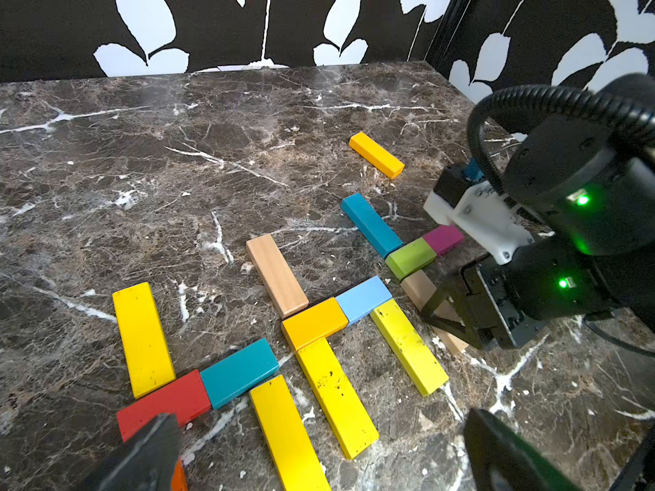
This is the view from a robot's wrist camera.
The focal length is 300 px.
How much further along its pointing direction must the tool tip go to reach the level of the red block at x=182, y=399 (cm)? Around 9.4cm
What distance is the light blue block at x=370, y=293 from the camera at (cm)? Around 31.7cm
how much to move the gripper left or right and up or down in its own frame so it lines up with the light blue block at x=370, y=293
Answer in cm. Right by 5.7cm, then down by 8.9cm
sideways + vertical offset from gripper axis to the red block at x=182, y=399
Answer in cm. Left by 10.3cm, then down by 10.7cm
